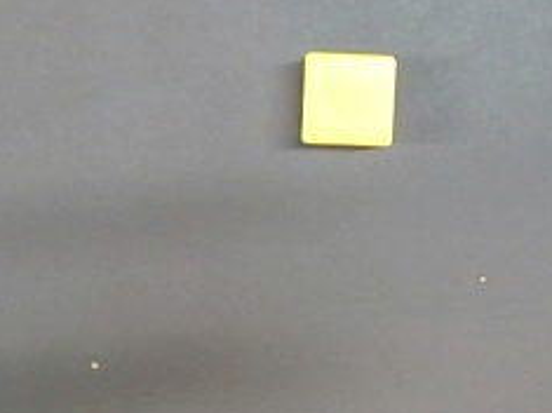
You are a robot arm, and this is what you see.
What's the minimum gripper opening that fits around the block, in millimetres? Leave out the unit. 53
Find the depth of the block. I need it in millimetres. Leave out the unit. 501
